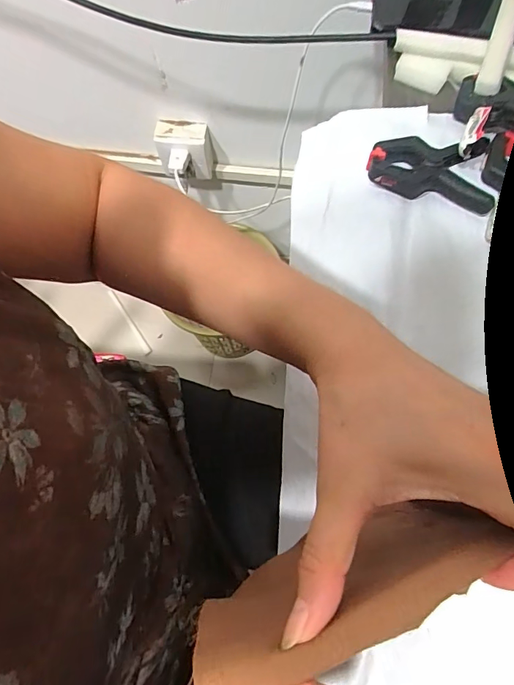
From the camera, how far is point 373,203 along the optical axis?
1.263 feet

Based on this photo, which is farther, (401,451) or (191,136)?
(191,136)

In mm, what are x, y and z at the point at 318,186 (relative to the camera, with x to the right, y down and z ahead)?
(59, -150, 409)

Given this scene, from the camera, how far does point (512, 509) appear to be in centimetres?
15.2

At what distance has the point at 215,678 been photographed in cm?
15.6

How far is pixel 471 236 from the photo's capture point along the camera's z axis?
0.368 m

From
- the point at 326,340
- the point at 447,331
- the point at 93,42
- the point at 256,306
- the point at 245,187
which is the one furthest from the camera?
the point at 245,187

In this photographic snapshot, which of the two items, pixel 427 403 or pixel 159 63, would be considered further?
pixel 159 63

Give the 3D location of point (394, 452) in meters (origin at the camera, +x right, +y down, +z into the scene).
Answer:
(0.056, 0.045, 0.174)

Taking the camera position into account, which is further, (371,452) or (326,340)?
(326,340)

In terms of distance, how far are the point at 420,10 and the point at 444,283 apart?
0.357 meters

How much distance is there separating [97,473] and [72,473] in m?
0.013

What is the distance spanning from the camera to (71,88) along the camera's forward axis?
693 millimetres

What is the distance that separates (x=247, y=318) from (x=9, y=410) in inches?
4.72

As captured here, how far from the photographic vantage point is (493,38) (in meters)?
0.371

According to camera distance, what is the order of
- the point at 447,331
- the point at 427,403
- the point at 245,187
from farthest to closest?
1. the point at 245,187
2. the point at 447,331
3. the point at 427,403

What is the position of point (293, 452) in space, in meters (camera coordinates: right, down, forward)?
(0.031, 0.091, 0.353)

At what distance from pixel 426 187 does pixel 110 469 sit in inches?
13.22

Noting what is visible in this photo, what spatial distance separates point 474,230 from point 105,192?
30.2cm

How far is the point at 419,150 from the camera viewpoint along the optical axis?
375mm

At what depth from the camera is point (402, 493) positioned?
17.2cm

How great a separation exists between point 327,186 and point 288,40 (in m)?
0.179

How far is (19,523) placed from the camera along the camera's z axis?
157mm
